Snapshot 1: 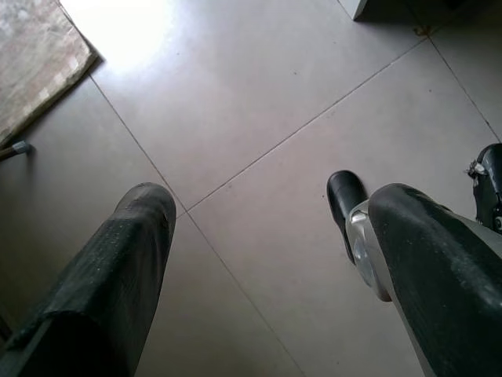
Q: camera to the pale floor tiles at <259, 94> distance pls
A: From the viewpoint of this photo, the pale floor tiles at <259, 94> are 64 centimetres away.
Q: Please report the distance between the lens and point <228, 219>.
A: The range from the camera to point <228, 219> is 69 centimetres.
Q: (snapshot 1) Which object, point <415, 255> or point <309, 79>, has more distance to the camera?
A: Ranking point <415, 255> and point <309, 79> by depth, the farther comes out as point <309, 79>.
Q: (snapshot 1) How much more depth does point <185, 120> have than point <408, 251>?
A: Point <185, 120> is farther from the camera than point <408, 251> by 59 centimetres.
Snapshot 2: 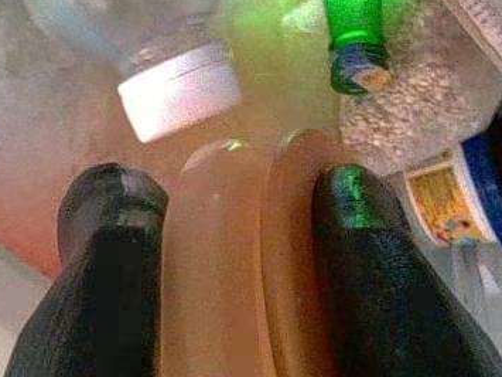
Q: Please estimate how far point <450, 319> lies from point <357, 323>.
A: The distance from point <450, 319> to point <357, 323> is 1 centimetre.
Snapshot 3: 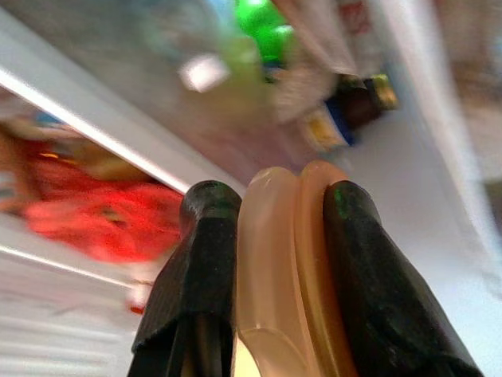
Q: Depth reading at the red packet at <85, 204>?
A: The depth of the red packet at <85, 204> is 30 centimetres.
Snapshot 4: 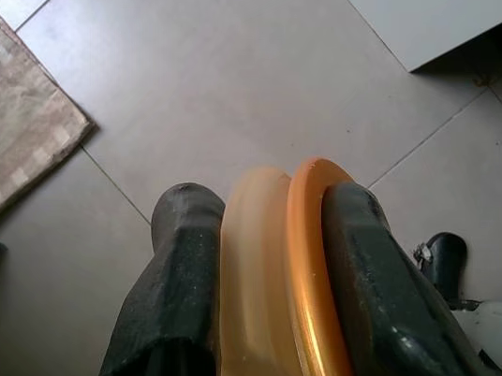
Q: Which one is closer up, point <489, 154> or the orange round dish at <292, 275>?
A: Of the two, point <489, 154> and the orange round dish at <292, 275>, the one nearest the camera is the orange round dish at <292, 275>.
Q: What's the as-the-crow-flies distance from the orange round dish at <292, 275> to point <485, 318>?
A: Taking depth into account, the orange round dish at <292, 275> and point <485, 318> are 58 centimetres apart.
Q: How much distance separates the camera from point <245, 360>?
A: Point <245, 360> is at a depth of 7 centimetres.
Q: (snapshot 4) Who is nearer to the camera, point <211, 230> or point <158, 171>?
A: Depth-wise, of point <211, 230> and point <158, 171>, the nearer is point <211, 230>.
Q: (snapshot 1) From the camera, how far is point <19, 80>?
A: Looking through the camera, point <19, 80> is about 71 centimetres away.
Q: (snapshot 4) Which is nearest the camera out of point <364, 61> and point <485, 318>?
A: Between point <364, 61> and point <485, 318>, the one that comes first in depth is point <485, 318>.
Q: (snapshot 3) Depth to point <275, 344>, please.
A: By my estimate, point <275, 344> is 6 centimetres from the camera.
